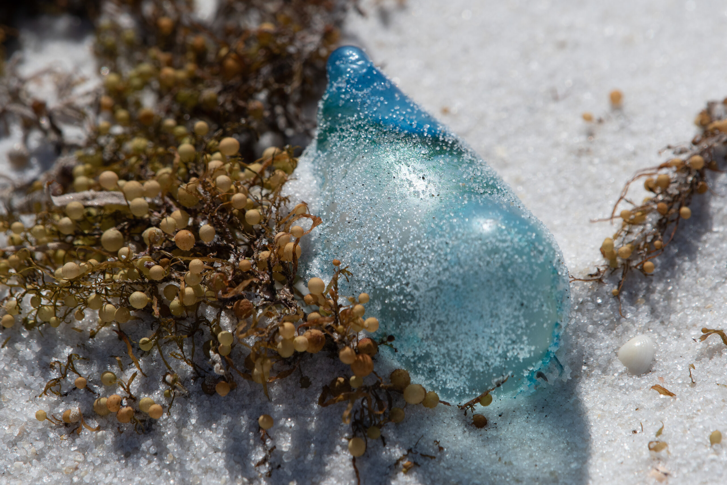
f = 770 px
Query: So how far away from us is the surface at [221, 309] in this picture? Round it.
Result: 14 cm
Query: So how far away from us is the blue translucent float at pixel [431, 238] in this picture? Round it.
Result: 13 cm
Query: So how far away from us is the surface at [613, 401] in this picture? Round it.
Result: 14 cm
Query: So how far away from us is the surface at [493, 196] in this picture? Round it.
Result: 13 cm
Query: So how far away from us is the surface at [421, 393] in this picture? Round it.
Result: 13 cm
